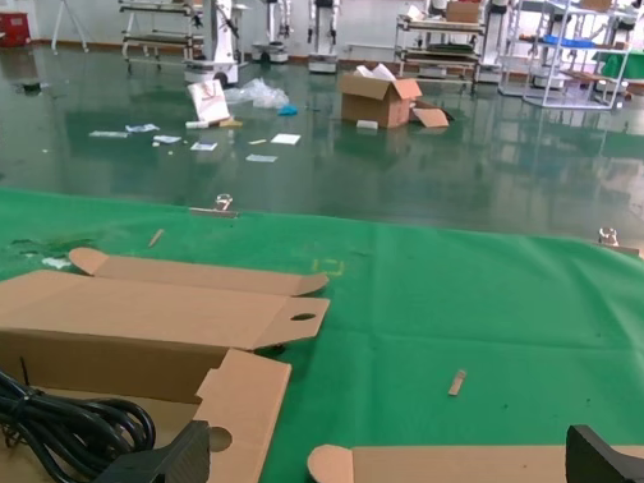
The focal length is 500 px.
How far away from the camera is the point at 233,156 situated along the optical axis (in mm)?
3368

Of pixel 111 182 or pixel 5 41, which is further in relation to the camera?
pixel 5 41

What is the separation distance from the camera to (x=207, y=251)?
0.660 metres

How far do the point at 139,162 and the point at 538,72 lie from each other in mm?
4105

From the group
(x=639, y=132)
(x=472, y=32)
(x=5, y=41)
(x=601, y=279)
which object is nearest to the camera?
(x=601, y=279)

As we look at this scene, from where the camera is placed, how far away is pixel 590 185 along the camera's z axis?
3091 millimetres

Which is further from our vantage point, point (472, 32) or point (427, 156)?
point (472, 32)

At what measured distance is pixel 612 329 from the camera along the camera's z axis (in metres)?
0.517

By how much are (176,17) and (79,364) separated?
606.4cm

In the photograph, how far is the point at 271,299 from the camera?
0.550 metres

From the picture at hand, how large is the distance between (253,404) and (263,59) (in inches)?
246.28

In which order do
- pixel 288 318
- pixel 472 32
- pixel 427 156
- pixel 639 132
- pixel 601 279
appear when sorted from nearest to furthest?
pixel 288 318
pixel 601 279
pixel 427 156
pixel 639 132
pixel 472 32

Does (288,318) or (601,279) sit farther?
(601,279)

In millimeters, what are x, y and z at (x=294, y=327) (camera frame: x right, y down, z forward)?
(-24, 76, 448)

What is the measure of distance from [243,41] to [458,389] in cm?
629.1

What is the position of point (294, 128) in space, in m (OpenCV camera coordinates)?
(-0.215, -0.903, 3.992)

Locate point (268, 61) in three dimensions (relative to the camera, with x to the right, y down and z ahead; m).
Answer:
(-0.651, -2.219, 6.156)

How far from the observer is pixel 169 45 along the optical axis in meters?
5.641

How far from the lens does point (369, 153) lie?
11.661 feet

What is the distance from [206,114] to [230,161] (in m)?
0.747

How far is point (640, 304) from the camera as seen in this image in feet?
1.817

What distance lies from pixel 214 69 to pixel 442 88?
2.478 meters

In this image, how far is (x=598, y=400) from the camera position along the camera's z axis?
1.403 ft
